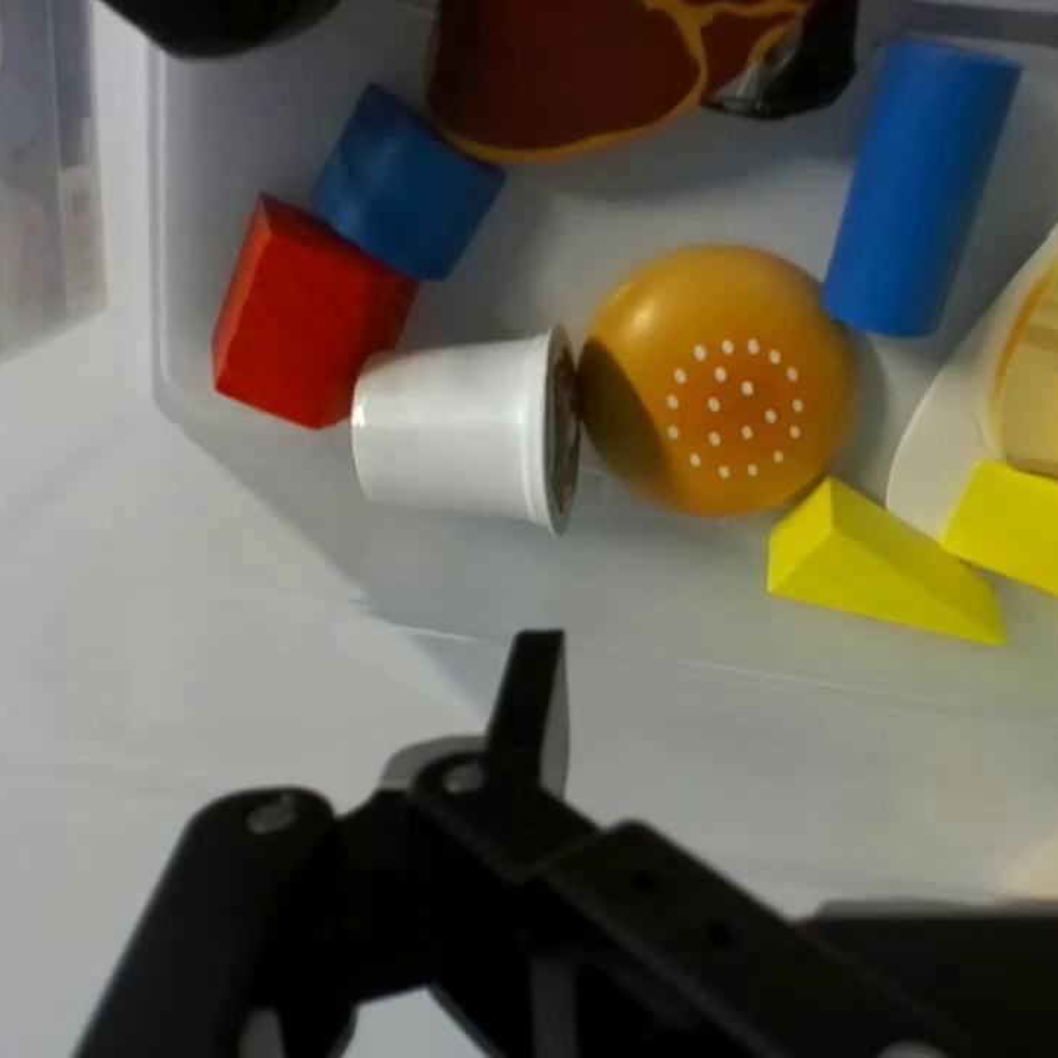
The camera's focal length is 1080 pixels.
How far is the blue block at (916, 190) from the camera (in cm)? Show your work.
Physical size ≈ 2.7 cm
Edge pixels: (854, 174), (977, 206)
Apparent size = √((977 - 854)² + (206 - 174)²) = 127 px
Distance = focal length · physical size / apparent size = 1080 · 2.7 / 127 = 23.0 cm
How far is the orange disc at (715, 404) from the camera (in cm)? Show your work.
Physical size ≈ 6.7 cm
Edge pixels: (715, 246), (715, 515)
Apparent size = 515 - 246 = 269 px
Distance = focal length · physical size / apparent size = 1080 · 6.7 / 269 = 26.9 cm
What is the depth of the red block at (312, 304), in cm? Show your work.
Physical size ≈ 4.3 cm
Edge pixels: (268, 411), (341, 238)
Apparent size = √((341 - 268)² + (411 - 238)²) = 188 px
Distance = focal length · physical size / apparent size = 1080 · 4.3 / 188 = 24.7 cm
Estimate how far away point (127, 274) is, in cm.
26.2
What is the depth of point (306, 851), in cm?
10.2
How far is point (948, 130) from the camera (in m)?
0.22
